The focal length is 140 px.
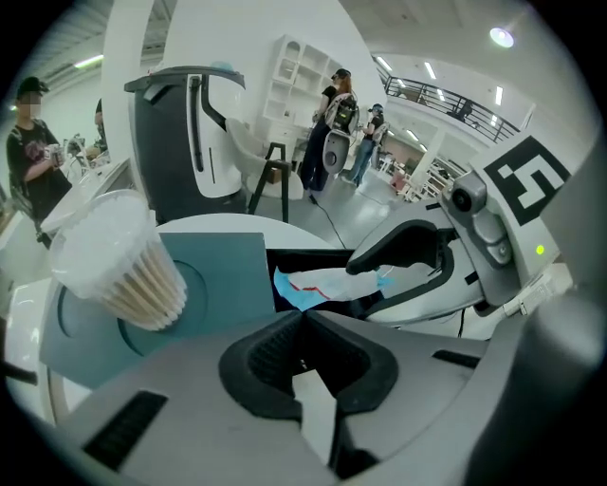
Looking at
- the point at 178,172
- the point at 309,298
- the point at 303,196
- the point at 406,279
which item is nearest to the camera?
the point at 309,298

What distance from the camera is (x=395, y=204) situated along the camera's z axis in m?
3.140

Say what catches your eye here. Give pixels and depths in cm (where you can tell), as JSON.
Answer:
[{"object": "swab tub", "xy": [119, 262]}, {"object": "lid", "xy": [223, 271], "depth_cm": 12.1}]

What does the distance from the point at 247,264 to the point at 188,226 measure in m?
0.181

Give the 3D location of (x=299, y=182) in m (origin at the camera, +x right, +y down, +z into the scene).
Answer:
(-0.028, -0.435, 1.040)

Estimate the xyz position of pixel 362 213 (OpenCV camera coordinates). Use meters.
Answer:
(0.937, -0.431, 2.145)

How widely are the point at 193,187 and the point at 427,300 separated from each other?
1.182 metres

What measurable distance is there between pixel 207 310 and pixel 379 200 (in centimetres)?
341.8

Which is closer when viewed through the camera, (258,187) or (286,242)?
(286,242)

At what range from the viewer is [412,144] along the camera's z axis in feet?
13.670

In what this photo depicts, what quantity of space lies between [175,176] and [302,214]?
121.4 centimetres

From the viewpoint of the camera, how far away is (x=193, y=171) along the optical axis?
2.435ft

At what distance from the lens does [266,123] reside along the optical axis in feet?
4.977

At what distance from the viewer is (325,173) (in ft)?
6.365

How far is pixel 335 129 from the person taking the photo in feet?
4.686

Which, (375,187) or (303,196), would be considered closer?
(303,196)

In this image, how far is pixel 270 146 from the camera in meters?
0.999

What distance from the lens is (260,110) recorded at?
158.9 centimetres
